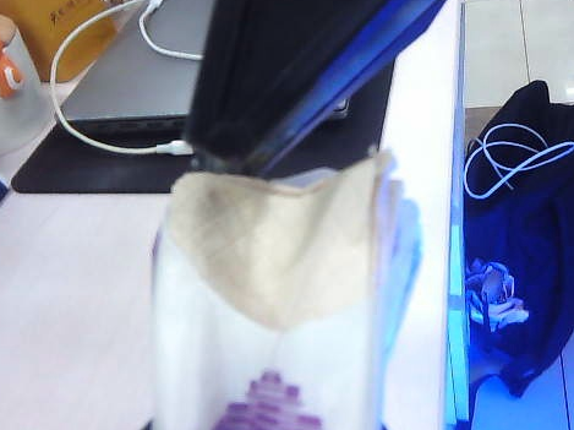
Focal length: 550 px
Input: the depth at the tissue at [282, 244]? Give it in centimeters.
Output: Roughly 10.0 centimeters from the viewpoint.
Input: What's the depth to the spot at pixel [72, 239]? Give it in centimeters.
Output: Its depth is about 37.0 centimeters.
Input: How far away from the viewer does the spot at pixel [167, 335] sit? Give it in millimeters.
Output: I'd estimate 95 millimeters.
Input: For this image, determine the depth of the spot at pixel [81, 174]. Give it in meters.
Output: That's 0.412 meters.
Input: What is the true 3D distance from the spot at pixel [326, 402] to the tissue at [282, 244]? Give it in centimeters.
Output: Straight line: 2.8 centimeters.
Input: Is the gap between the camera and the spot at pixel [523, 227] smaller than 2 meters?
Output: Yes
